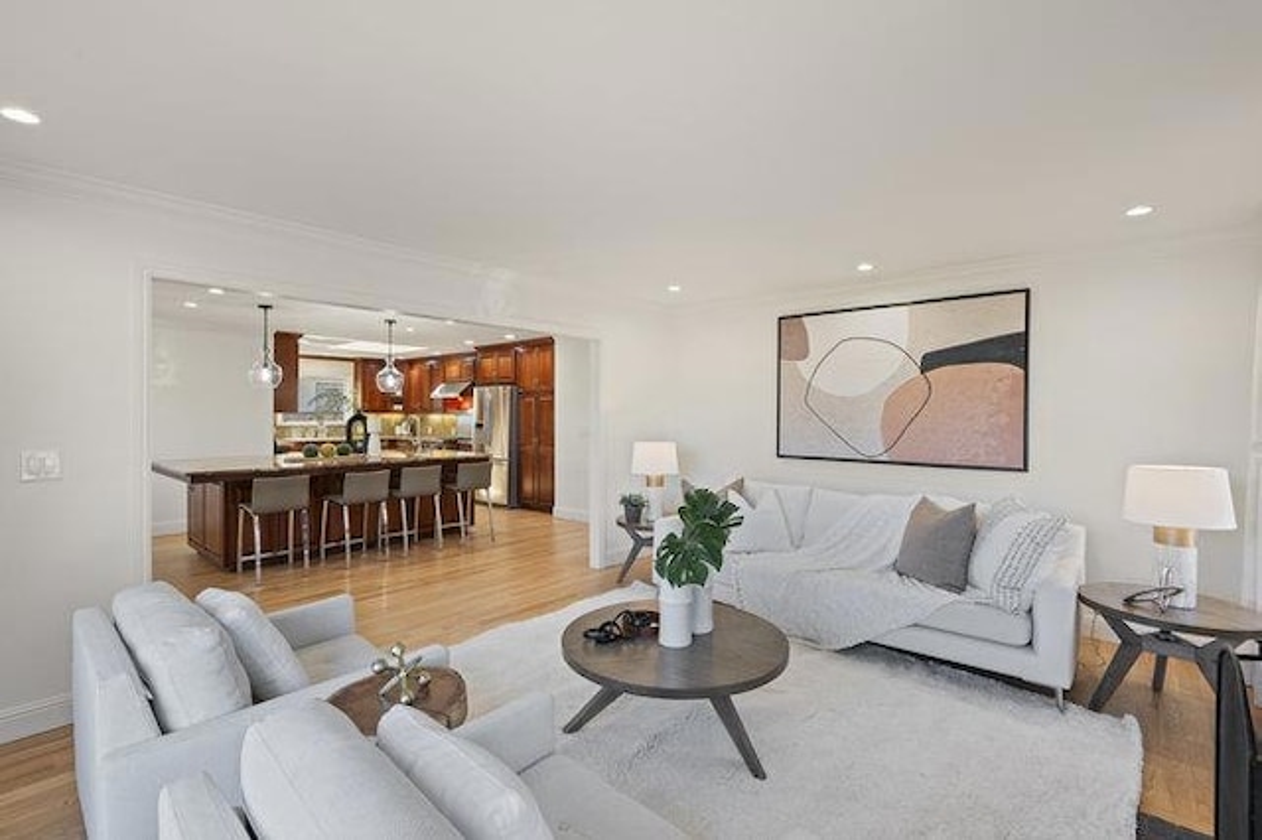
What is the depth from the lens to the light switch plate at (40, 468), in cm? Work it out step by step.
Edge pixels: (19, 467), (61, 467)
True size parallel to the image plane ≈ 19.4 cm
Apparent size = 61 - 19 = 42 px
Focal length ≈ 620 px
Depth = focal length · true size / apparent size = 620 · 19.4 / 42 = 286.4 cm
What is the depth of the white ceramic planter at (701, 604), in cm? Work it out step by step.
Edge pixels: (707, 579), (707, 634)
True size parallel to the image plane ≈ 24.4 cm
Apparent size = 634 - 579 = 55 px
Depth = focal length · true size / apparent size = 620 · 24.4 / 55 = 275.1 cm
